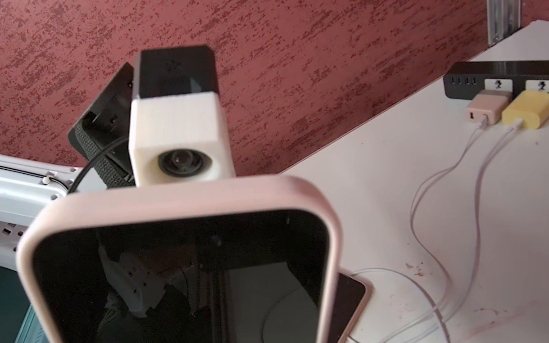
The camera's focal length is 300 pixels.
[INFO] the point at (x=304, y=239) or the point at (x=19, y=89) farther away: The point at (x=19, y=89)
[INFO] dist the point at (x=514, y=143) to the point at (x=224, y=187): 55 centimeters
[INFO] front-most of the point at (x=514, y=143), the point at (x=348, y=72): The point at (x=514, y=143)
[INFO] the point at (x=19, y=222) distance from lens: 25 centimeters
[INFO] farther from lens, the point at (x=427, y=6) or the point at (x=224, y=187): The point at (x=427, y=6)
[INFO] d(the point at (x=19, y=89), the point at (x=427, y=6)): 78 centimeters
